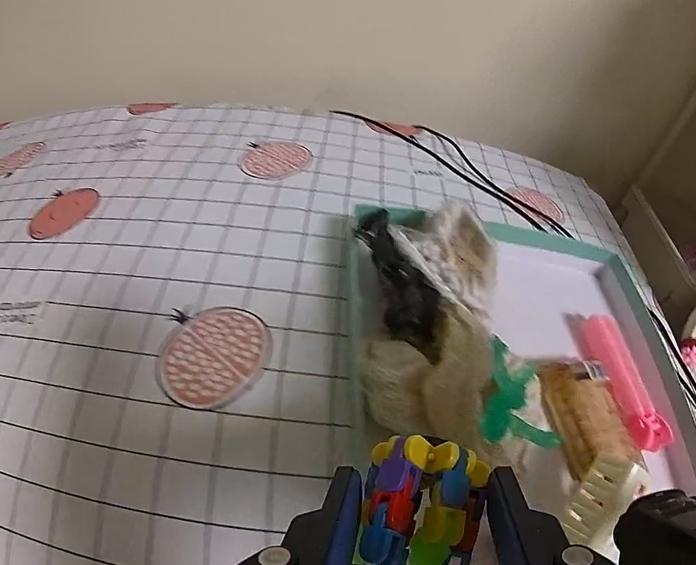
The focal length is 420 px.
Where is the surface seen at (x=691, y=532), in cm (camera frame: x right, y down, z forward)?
(10.3, 7.1, 7.9)

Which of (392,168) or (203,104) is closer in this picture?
(392,168)

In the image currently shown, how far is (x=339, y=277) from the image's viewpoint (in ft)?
0.93

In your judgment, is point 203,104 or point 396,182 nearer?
point 396,182

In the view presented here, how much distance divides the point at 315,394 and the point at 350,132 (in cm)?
31.0

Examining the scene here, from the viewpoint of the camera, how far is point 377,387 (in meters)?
0.19

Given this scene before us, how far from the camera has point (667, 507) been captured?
9.8 cm

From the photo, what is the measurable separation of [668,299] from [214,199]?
49.5cm

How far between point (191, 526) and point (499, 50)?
1.752ft

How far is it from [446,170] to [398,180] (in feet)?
0.21

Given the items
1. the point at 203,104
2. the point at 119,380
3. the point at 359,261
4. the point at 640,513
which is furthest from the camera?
the point at 203,104

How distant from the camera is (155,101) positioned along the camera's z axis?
0.49 metres

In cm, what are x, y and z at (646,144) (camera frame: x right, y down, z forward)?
(40.0, -22.2, 46.6)

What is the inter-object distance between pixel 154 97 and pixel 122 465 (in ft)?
1.60

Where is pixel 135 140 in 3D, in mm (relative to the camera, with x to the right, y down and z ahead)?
(-225, -158, 387)

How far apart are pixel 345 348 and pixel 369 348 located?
0.099ft

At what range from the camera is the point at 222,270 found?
0.28 meters

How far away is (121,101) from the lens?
48.6 cm

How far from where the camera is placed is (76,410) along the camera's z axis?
0.19 m

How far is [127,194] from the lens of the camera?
0.32 metres

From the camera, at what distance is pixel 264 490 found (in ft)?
0.59

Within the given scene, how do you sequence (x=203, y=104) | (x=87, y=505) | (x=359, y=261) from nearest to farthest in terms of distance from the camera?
(x=87, y=505) < (x=359, y=261) < (x=203, y=104)
